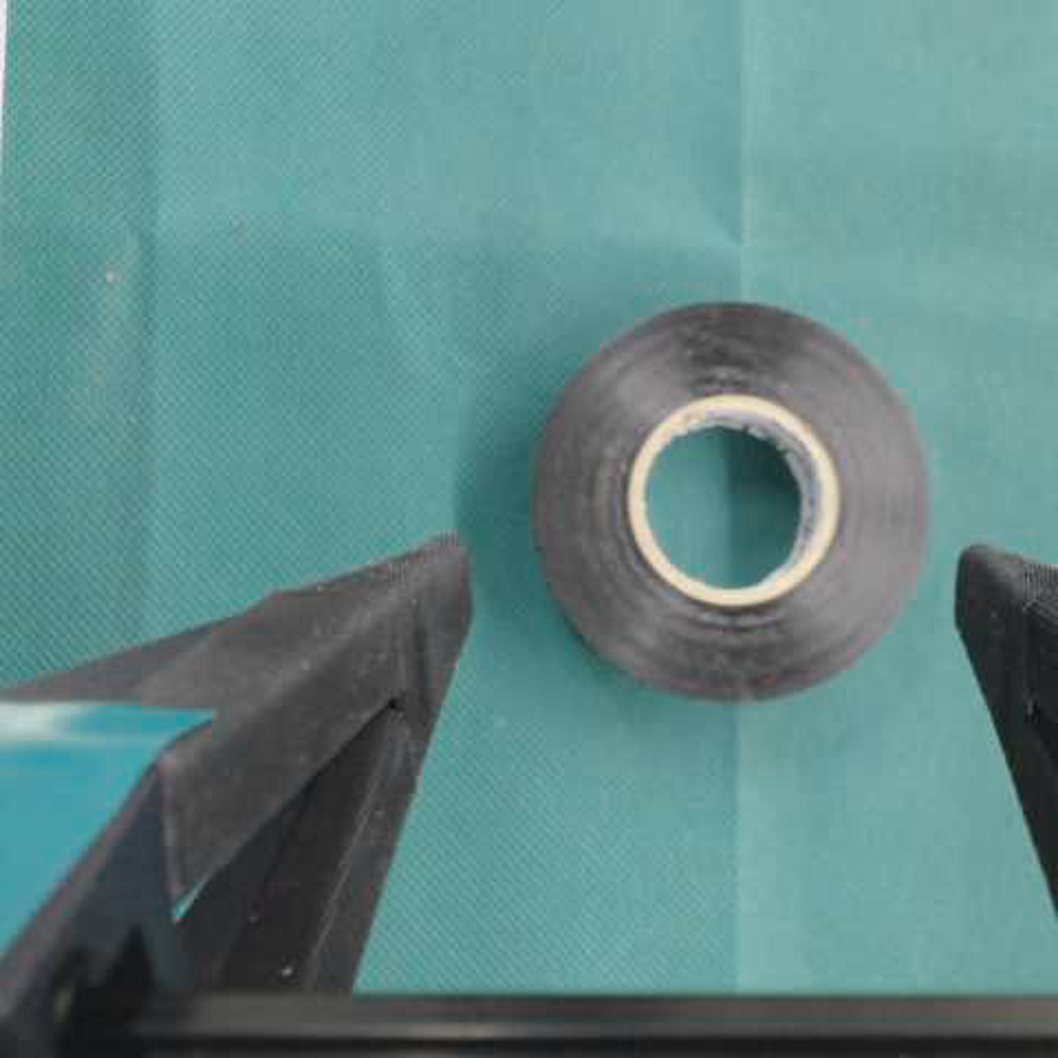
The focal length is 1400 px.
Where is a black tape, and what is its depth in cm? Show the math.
Position in the image: (688, 644)
Endpoints: (731, 305), (731, 697)
Apparent size = 697 - 305 = 392 px
Real size: about 6.9 cm
Distance = focal length * real size / apparent size = 1400 * 6.9 / 392 = 24.6 cm
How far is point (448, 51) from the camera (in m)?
0.267
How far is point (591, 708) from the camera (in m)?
0.258
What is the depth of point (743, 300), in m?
0.269
